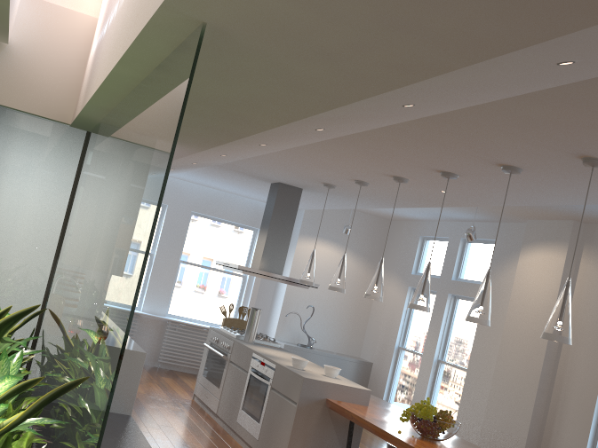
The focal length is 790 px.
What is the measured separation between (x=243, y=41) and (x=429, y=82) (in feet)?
2.14

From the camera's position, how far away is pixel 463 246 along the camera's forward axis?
9.41 metres

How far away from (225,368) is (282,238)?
1.49m

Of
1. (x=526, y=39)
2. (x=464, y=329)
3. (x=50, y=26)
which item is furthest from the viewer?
(x=464, y=329)

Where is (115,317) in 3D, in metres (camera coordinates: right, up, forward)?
(-0.63, -0.32, 2.71)

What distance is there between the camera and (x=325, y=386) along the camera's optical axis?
6.13 meters

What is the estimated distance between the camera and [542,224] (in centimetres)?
787

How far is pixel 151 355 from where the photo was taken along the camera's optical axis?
10522 millimetres

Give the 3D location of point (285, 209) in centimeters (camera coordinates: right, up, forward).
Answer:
(-14, 15, 836)

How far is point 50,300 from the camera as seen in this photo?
5418mm

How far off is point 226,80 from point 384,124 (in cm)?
142

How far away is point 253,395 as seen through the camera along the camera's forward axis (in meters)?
6.98

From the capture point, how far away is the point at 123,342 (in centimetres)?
247

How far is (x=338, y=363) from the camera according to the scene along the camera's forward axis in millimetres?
10442

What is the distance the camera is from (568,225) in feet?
24.7

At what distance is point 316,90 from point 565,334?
6.55 feet

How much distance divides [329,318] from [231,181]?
265cm

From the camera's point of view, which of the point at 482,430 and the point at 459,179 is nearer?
the point at 459,179

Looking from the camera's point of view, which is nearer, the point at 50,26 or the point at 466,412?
the point at 50,26

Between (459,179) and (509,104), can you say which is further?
(459,179)

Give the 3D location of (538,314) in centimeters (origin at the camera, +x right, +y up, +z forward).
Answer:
(229, -87, 759)

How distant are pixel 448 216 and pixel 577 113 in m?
5.78

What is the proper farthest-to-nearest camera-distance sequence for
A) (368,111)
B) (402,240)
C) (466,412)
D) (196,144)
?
1. (402,240)
2. (466,412)
3. (196,144)
4. (368,111)
